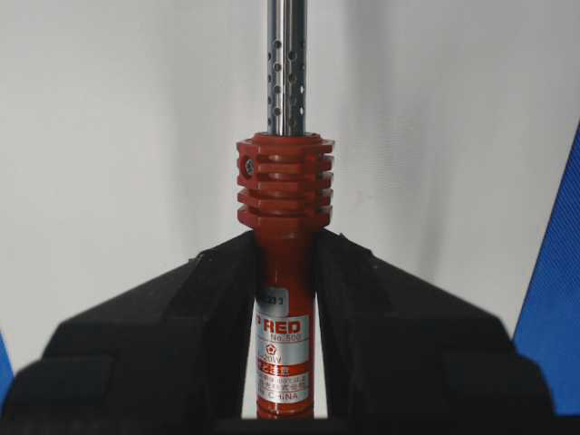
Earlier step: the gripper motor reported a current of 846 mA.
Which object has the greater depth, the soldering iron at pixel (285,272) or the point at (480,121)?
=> The point at (480,121)
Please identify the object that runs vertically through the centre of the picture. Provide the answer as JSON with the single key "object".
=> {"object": "soldering iron"}
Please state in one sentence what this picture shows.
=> The picture shows a red-handled soldering iron with a perforated metal shaft, positioned between the dark fingers of a gripper above a pale surface.
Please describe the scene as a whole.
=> A tool with a red handle and a perforated metal shaft extends vertically through the middle of the view, with printed white lettering on its lower part. Two black gripper fingers are visible at the bottom, on either side of the handle. The background is a plain whitish surface, with blue areas at the right edge and the lower left corner.
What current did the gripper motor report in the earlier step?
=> 846 mA
